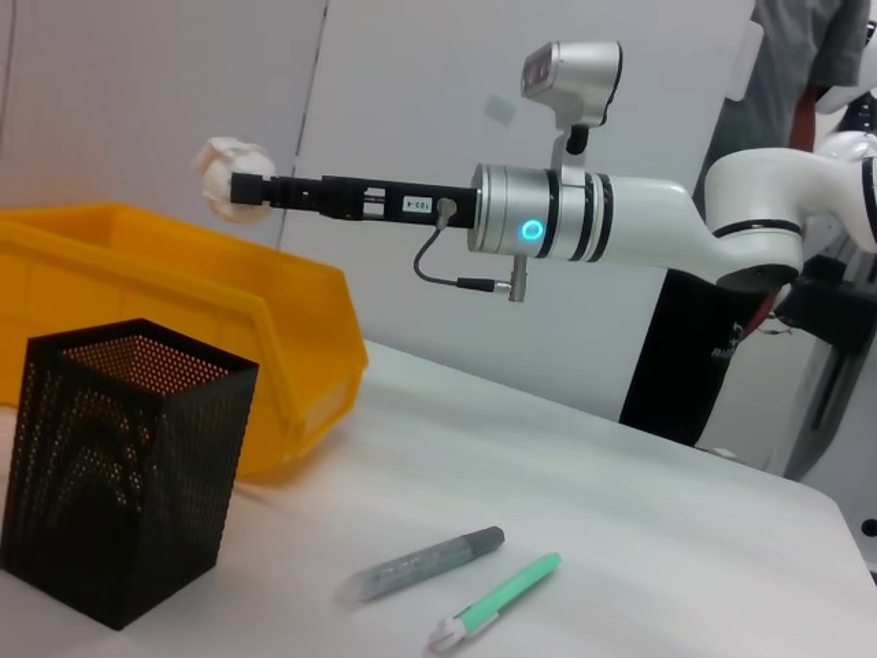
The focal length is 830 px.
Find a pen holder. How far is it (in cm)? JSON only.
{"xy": [134, 410], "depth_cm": 33.5}
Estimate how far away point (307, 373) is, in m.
0.599
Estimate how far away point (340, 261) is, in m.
0.895
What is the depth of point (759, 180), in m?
0.626
